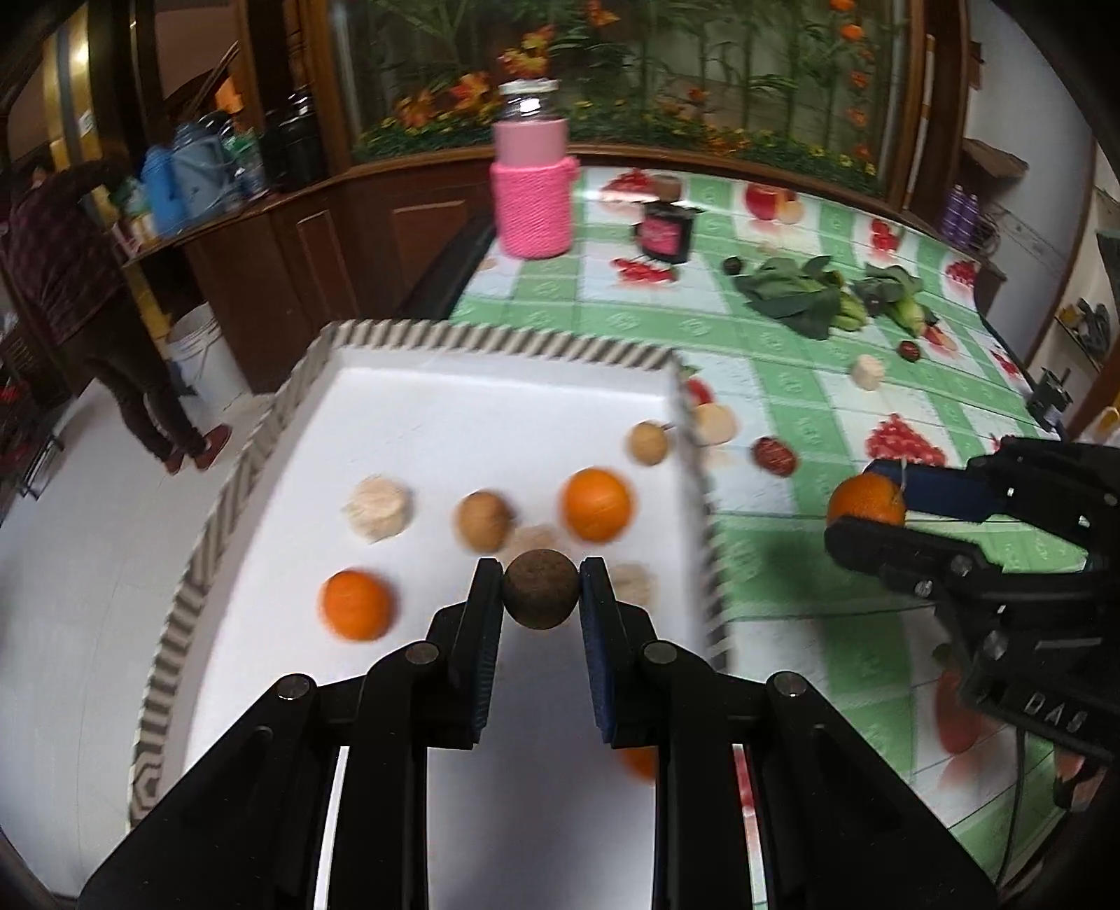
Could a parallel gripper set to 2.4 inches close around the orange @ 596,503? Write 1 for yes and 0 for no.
1
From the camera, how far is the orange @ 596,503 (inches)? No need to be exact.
7 inches.
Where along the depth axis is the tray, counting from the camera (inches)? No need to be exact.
5 inches.
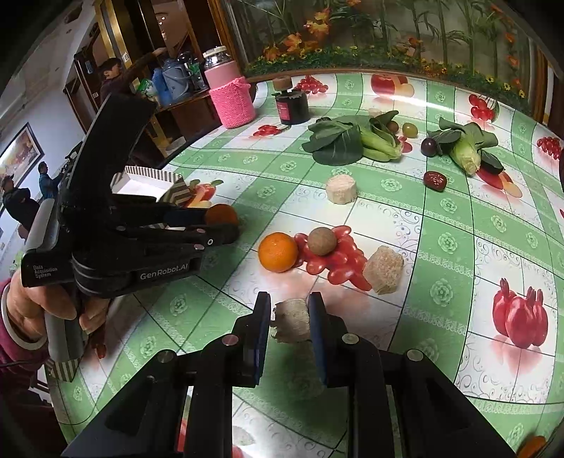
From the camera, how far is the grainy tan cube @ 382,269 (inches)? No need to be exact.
5 inches.
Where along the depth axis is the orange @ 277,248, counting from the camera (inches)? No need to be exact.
6 inches.
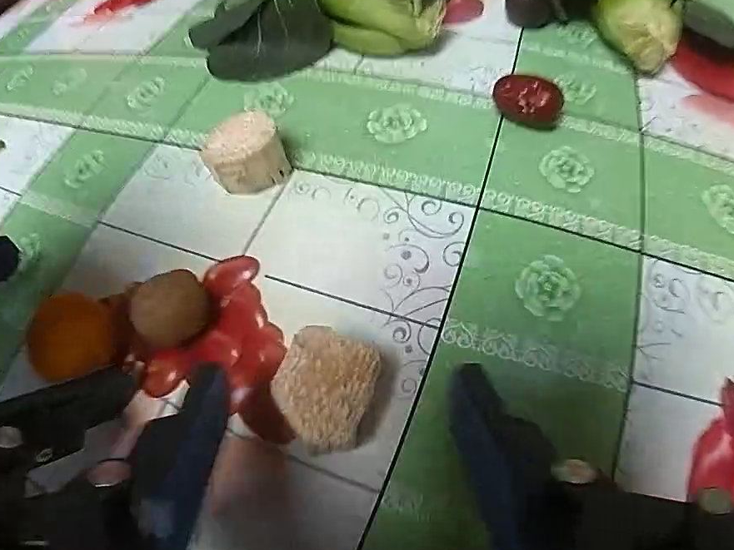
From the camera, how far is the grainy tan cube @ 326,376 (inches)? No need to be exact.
5 inches.
